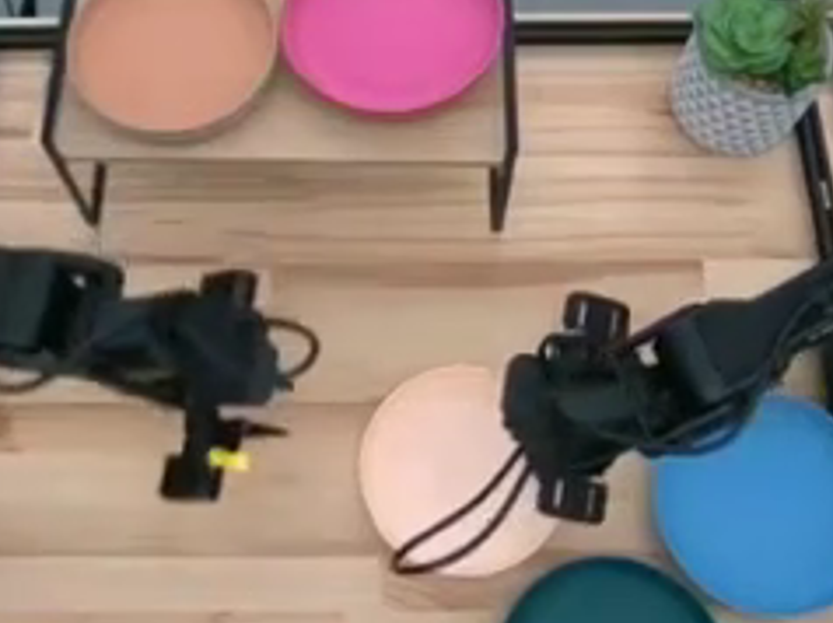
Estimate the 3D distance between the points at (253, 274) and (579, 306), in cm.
26.5
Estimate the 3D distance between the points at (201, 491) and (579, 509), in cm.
29.3
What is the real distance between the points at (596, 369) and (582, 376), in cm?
1.3
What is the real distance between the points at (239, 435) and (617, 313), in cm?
32.1
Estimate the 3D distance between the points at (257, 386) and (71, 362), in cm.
13.1
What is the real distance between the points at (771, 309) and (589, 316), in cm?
20.4
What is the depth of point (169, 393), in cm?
81.6
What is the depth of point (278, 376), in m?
0.905
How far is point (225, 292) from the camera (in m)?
0.870
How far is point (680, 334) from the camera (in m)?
0.744
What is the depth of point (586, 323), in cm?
90.2
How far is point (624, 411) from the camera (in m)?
0.761
